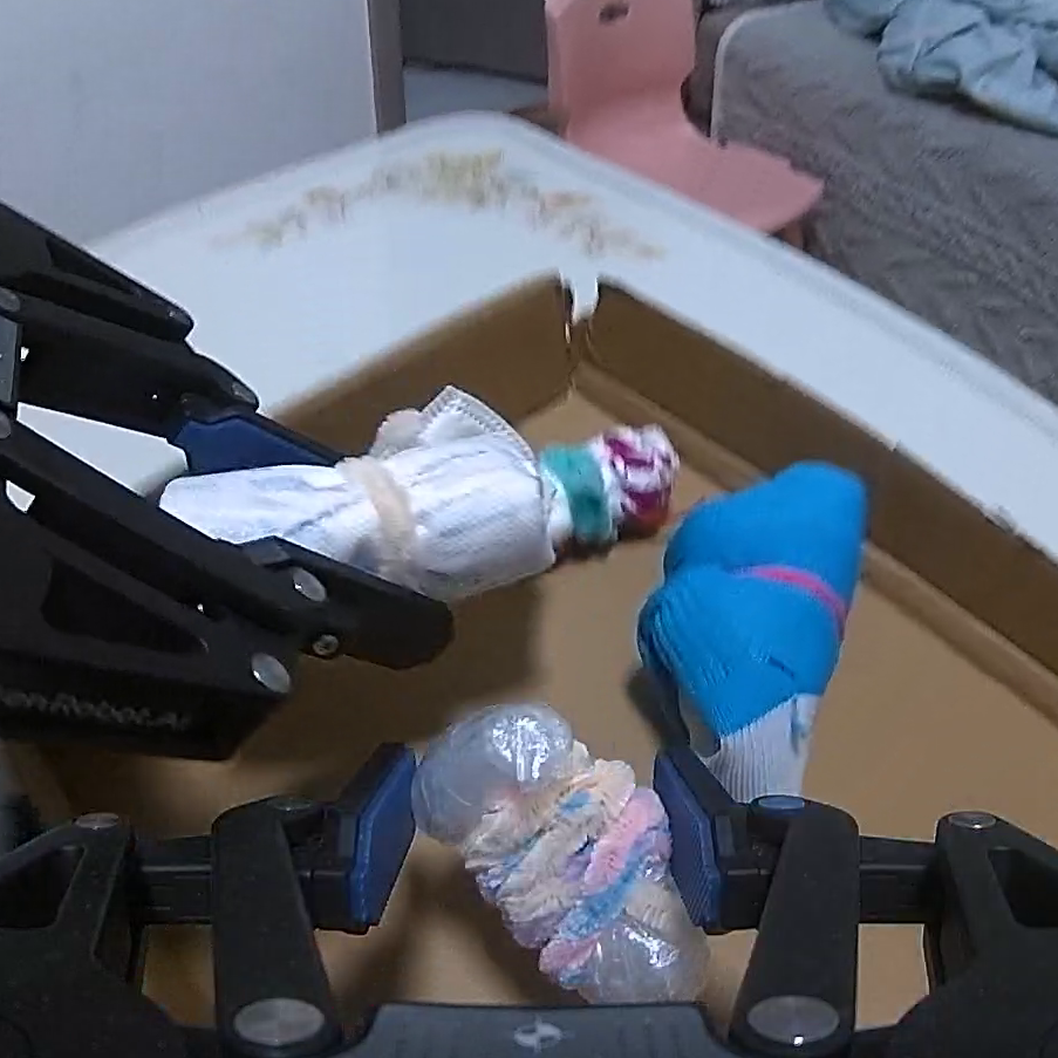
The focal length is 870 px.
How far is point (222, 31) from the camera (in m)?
1.063
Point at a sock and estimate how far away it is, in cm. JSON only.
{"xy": [745, 620], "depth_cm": 18.9}
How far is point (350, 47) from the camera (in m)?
1.226
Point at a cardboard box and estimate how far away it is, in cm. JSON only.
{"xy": [992, 684], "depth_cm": 23.0}
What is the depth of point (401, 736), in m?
0.221
